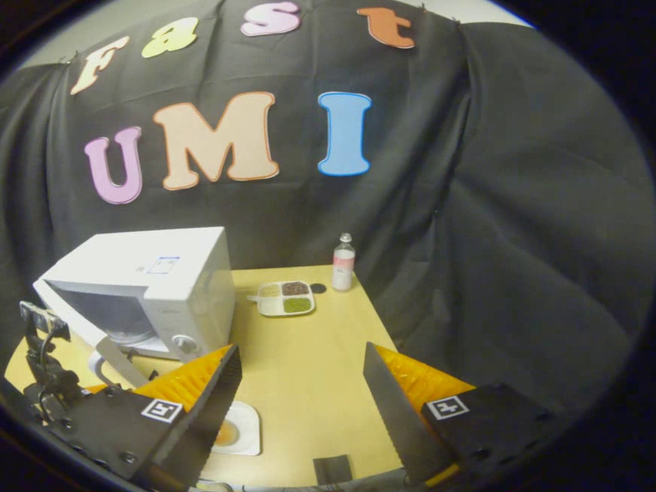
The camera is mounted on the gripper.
- Is the distance from the camera to the microwave @ x=158, y=273 greater than the distance to the divided tray @ x=286, y=297? Yes or no?
= No
- What distance separates the table @ x=309, y=364 from the divided tray @ x=286, y=297? Give it in inches. Digits only.
= 9.7
- Could you estimate how far the small bottle @ x=343, y=262 is from the camera? Give it in inches. Digits only.
= 25.8
- From this vantage point, how far off is the table @ x=309, y=364? Give it in inches. Digits only.
= 17.7
- Is the spot at x=156, y=172 nearer to the camera than the spot at x=465, y=254, or the other way round?
= spot at x=156, y=172
